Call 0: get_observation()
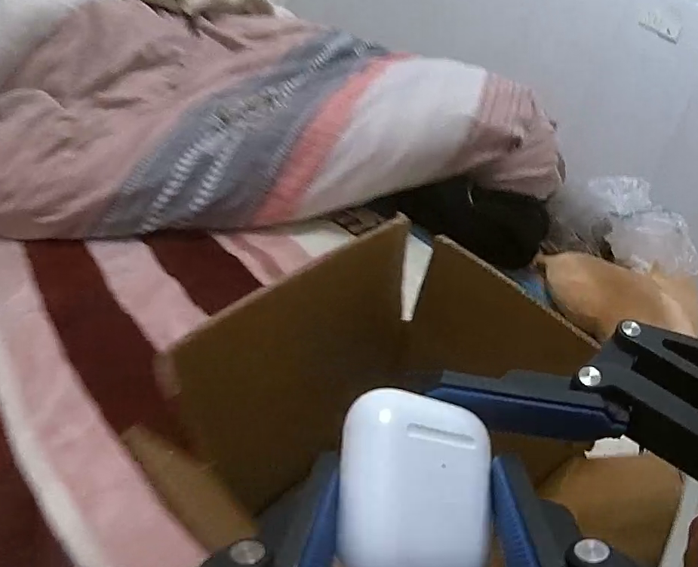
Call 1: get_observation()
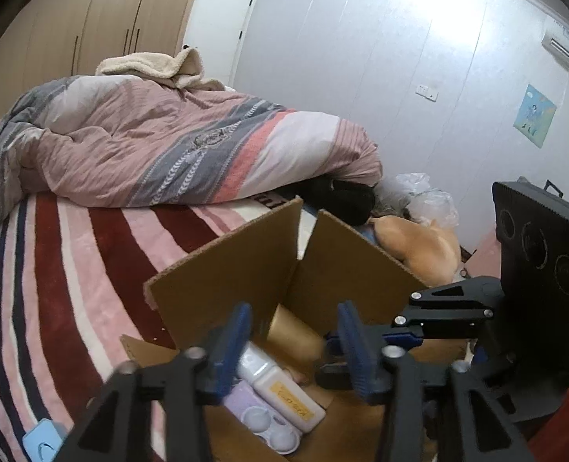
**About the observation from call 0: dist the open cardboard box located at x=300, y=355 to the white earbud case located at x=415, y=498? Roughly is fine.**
14 cm.

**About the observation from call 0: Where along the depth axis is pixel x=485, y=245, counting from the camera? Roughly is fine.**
54 cm.

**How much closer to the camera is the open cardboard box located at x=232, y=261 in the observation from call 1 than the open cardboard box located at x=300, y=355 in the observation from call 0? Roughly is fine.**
5 cm.

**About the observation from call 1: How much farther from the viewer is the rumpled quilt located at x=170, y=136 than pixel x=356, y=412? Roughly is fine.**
32 cm.

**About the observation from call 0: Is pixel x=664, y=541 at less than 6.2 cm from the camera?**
No.

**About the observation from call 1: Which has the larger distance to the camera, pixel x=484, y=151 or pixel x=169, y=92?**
Pixel x=484, y=151.

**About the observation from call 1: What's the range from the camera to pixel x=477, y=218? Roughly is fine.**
142 cm.

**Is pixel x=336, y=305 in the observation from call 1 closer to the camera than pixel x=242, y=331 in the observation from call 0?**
No.

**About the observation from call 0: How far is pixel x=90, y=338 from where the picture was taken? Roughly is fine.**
37 cm.

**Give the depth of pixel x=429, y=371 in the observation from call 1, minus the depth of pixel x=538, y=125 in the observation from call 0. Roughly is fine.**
-50 cm.

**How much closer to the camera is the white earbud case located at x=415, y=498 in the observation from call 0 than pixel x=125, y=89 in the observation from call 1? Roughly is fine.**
38 cm.

